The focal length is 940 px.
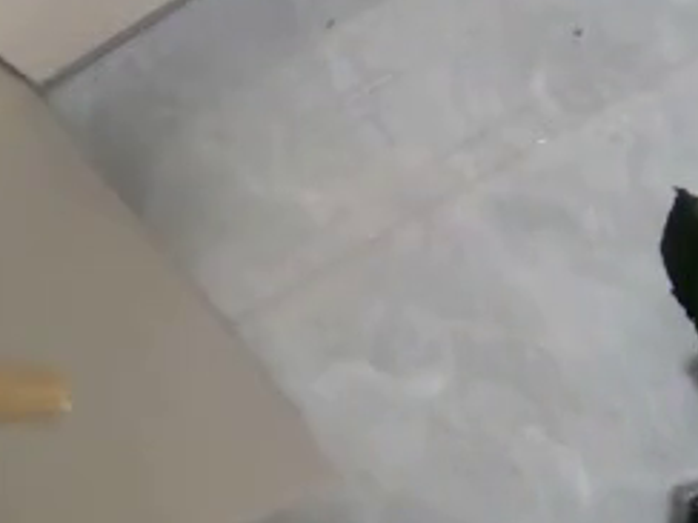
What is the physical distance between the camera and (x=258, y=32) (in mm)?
761

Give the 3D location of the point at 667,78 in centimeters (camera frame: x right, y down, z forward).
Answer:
(24.7, -14.4, 75.8)

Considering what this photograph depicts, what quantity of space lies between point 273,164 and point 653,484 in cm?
37.8

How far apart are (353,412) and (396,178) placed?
193 mm

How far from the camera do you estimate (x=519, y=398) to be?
0.738 meters

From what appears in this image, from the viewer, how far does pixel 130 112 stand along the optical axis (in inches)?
30.28

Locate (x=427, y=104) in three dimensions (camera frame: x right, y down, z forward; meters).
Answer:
(0.062, -0.129, 0.770)

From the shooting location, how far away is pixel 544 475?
0.728 metres

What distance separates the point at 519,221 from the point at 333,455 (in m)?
0.238

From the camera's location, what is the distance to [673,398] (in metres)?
0.724

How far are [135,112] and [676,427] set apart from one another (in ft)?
1.603

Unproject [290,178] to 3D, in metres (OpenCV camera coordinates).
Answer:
(-0.050, -0.068, 0.763)

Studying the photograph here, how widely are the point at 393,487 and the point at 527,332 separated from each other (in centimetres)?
16.0

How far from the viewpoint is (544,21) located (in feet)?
2.495

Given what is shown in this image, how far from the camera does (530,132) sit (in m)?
0.766

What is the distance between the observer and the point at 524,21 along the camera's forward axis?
0.762 m

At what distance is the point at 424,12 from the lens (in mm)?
761

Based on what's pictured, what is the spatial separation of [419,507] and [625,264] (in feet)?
0.807
